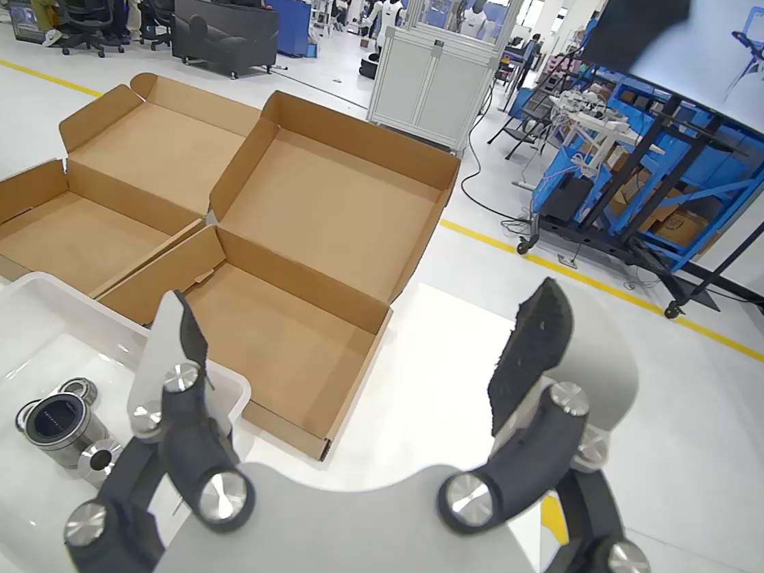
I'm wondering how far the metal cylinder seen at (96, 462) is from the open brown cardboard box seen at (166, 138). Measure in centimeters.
55.9 cm

